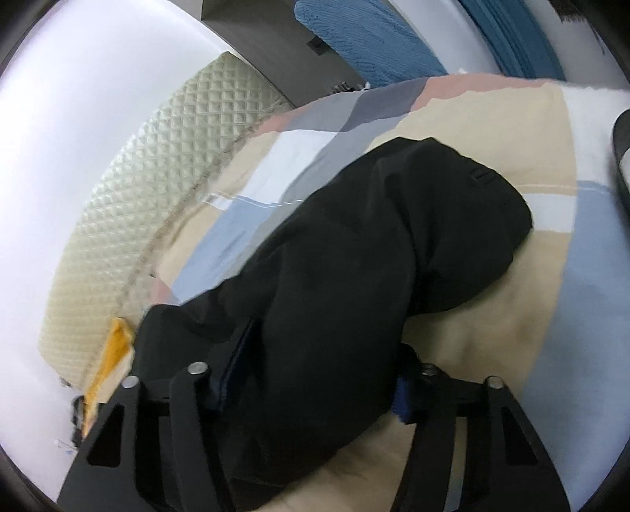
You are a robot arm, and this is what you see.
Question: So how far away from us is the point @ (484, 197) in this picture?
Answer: roughly 9.6 cm

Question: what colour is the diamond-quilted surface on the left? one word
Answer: Cream

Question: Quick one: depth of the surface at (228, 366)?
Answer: roughly 7.8 cm

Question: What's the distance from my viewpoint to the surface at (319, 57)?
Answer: roughly 78.2 cm

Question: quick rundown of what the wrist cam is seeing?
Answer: A crumpled black fabric item lies on a striped, multicoloured cloth, with the dark gripper fingers at the bottom edge. Behind it are a cream quilted surface, a white wall on the left and some blue textiles at the top. A bit of something yellow shows at the left.

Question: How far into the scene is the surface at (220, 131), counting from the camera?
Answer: roughly 71.7 cm

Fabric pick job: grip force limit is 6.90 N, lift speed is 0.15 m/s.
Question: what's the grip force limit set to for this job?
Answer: The grip force limit is 6.90 N.

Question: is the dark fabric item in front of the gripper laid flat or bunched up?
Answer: It's bunched up in a rumpled heap.

